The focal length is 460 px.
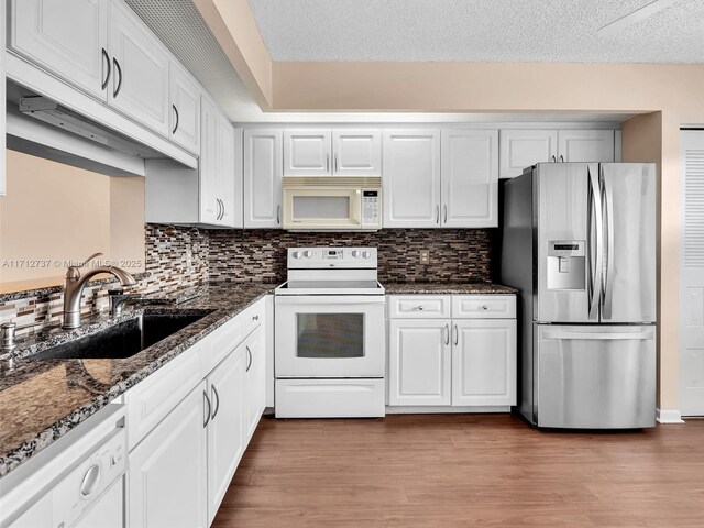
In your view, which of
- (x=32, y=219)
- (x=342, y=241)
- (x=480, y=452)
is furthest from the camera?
(x=342, y=241)

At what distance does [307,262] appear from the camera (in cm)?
366

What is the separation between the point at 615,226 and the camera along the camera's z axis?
293 cm

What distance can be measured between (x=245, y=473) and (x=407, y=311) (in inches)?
57.7

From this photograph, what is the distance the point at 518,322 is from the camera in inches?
128

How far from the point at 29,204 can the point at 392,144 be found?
2.42m

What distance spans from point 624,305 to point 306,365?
2100 millimetres

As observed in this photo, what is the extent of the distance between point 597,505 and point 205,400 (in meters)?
1.82

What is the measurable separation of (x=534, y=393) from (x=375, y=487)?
4.41ft

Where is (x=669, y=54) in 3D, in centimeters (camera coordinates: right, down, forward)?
(210, -139, 307)

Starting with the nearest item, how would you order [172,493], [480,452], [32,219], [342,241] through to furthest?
[172,493], [32,219], [480,452], [342,241]

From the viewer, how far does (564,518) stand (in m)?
2.01

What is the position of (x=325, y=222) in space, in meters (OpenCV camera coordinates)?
(-0.20, -0.31, 3.43)

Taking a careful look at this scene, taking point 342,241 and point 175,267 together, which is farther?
point 342,241

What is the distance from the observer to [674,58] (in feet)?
10.3

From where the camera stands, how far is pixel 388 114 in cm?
327

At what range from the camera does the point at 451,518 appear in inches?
79.3

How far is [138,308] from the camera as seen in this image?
220 cm

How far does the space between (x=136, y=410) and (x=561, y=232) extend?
2.64 m

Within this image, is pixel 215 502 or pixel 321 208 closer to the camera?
pixel 215 502

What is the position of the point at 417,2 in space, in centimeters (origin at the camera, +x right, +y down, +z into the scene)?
(34, -136, 240)

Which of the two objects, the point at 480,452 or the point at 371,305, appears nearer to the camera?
the point at 480,452

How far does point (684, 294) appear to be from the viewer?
3201 millimetres
